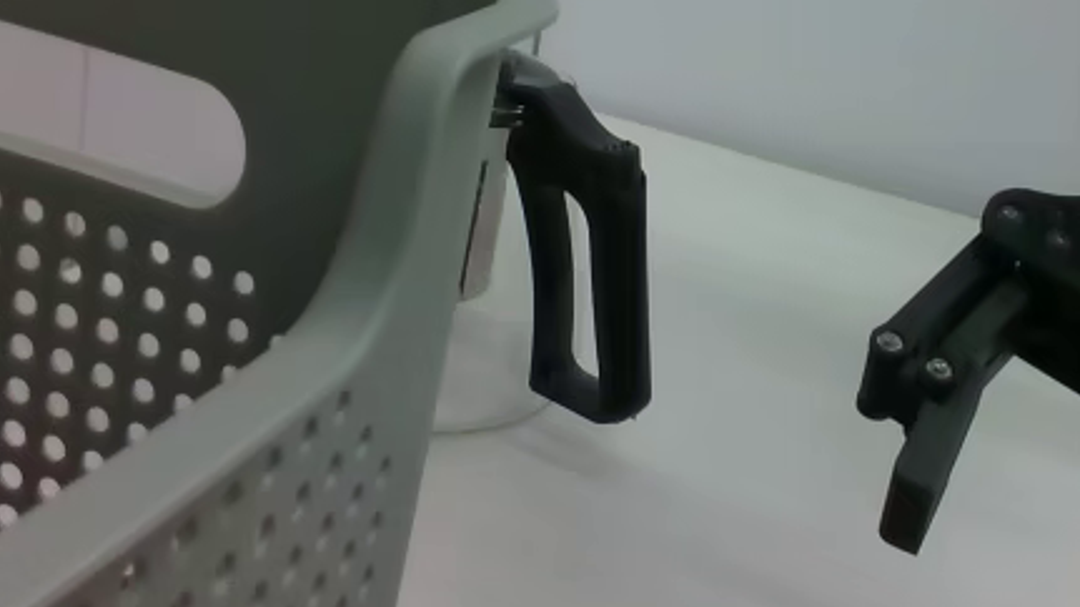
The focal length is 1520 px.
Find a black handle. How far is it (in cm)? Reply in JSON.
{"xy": [562, 151], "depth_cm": 46.7}
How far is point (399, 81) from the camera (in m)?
0.207
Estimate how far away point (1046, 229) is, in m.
0.328
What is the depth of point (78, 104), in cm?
55.4
